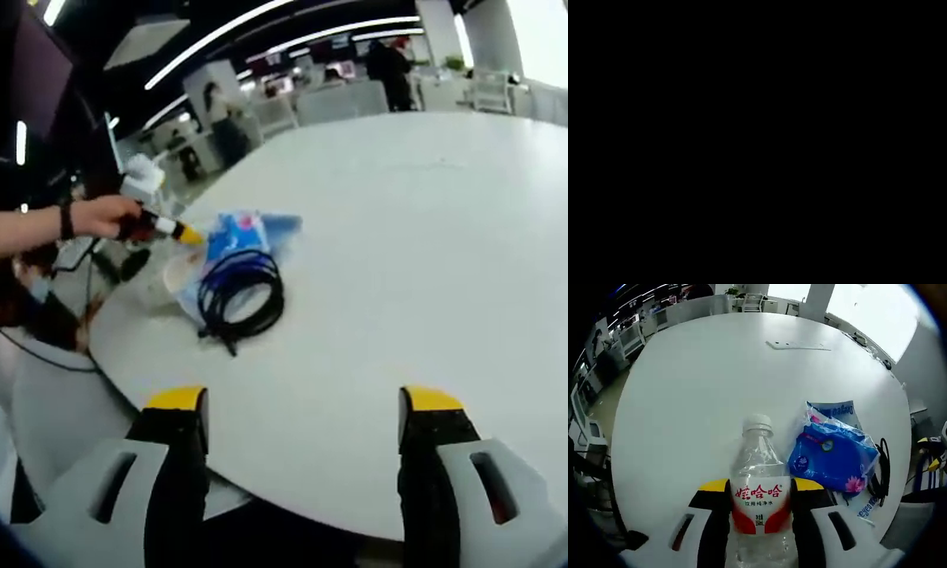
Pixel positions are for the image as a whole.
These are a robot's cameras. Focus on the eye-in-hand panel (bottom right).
(1) Judging from the image, how far is the crinkled blue plastic pack located at x=833, y=455 from point x=660, y=445?
A: 14.6 cm
B: 23.2 cm
Solution: B
(2) What depth would a depth sensor at the camera report for the crinkled blue plastic pack located at x=833, y=455?
A: 13.3 cm
B: 7.8 cm
Solution: A
(3) Is point x=847, y=372 nearer the camera than point x=660, y=445, or is it the reverse?
A: point x=847, y=372
B: point x=660, y=445
Solution: B
(4) How much distance separates the camera from point x=743, y=410?
A: 25.6 cm
B: 17.8 cm
Solution: B
(5) Find out if point x=764, y=398 is farther than 30 cm from the camera
A: Yes
B: No
Solution: B
(6) What's the distance to point x=763, y=317 from the camera position?
A: 83.4 cm
B: 50.2 cm
Solution: B
(7) Depth estimate for point x=851, y=487, please.
A: 11.7 cm
B: 7.3 cm
Solution: A
(8) depth from camera for point x=828, y=478
A: 6.6 cm
B: 3.6 cm
C: 23.0 cm
D: 12.4 cm
Solution: D
